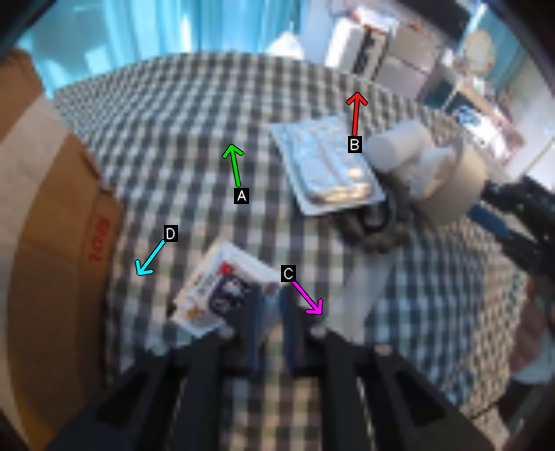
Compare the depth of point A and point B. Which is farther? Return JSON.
{"estimate": "point B"}

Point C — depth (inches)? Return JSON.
{"estimate_in": 4.8}

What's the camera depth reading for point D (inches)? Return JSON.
{"estimate_in": 4.5}

